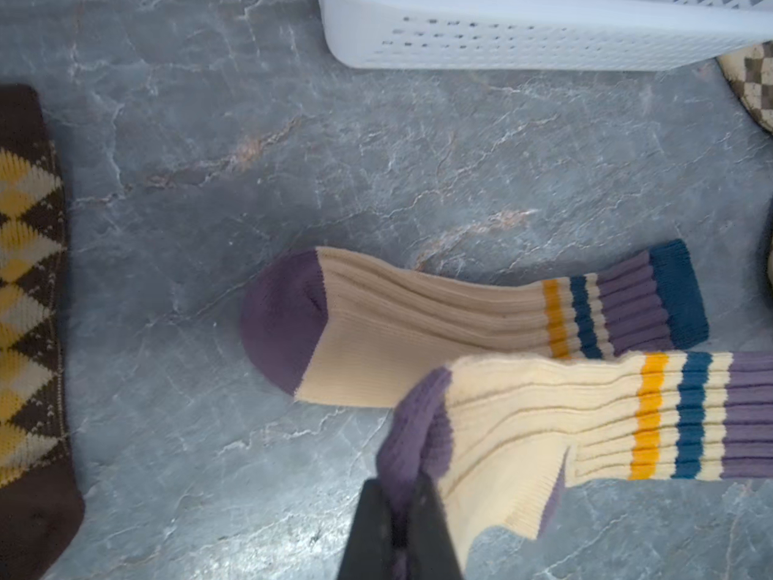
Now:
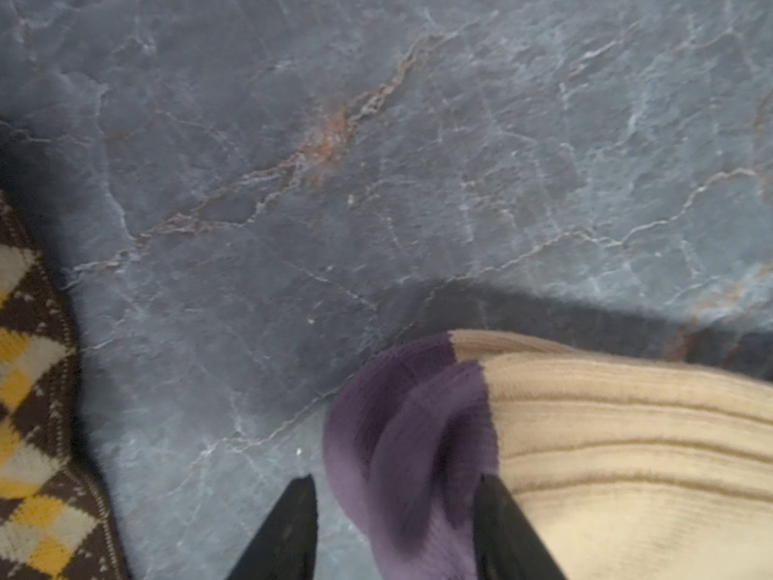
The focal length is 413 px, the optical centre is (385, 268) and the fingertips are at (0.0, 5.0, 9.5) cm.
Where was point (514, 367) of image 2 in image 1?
[349, 264]
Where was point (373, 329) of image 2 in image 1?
[267, 250]
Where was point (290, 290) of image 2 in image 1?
[220, 224]
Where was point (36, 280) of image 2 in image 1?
[57, 197]
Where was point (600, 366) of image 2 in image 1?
[387, 268]
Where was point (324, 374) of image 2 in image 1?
[236, 275]
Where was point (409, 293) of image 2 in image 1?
[287, 231]
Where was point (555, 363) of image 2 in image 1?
[367, 264]
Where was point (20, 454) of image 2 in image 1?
[21, 302]
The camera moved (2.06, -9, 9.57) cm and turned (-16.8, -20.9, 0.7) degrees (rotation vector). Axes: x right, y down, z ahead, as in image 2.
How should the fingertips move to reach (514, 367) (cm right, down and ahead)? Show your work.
Same point in image 1: (349, 264)
Lens distortion: small
With the camera's turn undone = (349, 264) rotated by (16.8, 20.9, -0.7) degrees = (505, 134)
Parallax in y = 134 - 367 = -233 px
Pixels from centre = 134 - 268 = -134 px
Depth = (focal length * move down - pixels from centre * move ahead) / parallax = (413 * (-9) - (-134) * 9.57) / (-233) = (-3717 - (-1282.38)) / (-233) = -2434.62 / (-233) = 10.4 cm
Right of the camera ≈ 3.3 cm
Down from the camera ≈ 2.3 cm
From the fingertips = (right, down, depth) - fingertips = (3.3, 2.3, 10.4) - (0.0, 5.0, 9.5) = (3.3, -2.7, 0.9) cm
Between the fingers? no
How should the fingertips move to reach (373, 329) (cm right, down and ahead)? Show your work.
Same point in image 1: (267, 250)
Lens distortion: small
With the camera's turn undone = (267, 250) rotated by (16.8, 20.9, -0.7) degrees = (419, 126)
Parallax in y = 126 - 329 = -203 px
Pixels from centre = 126 - 268 = -142 px
Depth = (focal length * move down - pixels from centre * move ahead) / parallax = (413 * (-9) - (-142) * 9.57) / (-203) = (-3717 - (-1358.94)) / (-203) = -2358.06 / (-203) = 11.6 cm
Right of the camera = (x - centre x) * depth / focal length = (373 - 385) * 11.6 / 413 = -0.3 cm
Down from the camera = (y - centre y) * depth / focal length = (329 - 268) * 11.6 / 413 = 1.7 cm
From the fingertips = (right, down, depth) - fingertips = (-0.3, 1.7, 11.6) - (0.0, 5.0, 9.5) = (-0.3, -3.3, 2.1) cm
Between the fingers? no
